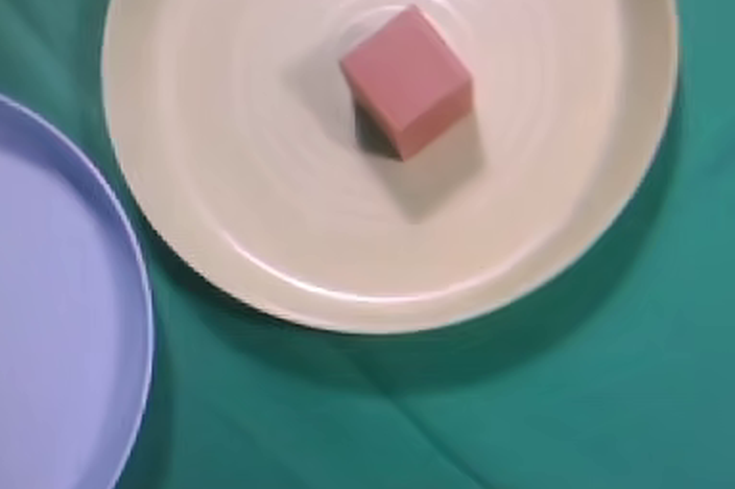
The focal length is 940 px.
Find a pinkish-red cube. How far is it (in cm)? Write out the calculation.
Position in the image: (403, 73)
Opposite edges: (373, 35), (447, 131)
Size in pixels = √((447 − 373)² + (131 − 35)²) = 121 px
True size ≈ 4.3 cm
Depth = focal length × true size / size in pixels = 940 × 4.3 / 121 = 33.4 cm
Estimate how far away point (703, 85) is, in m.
0.355
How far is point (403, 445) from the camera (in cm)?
34.3
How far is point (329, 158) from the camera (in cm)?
35.6
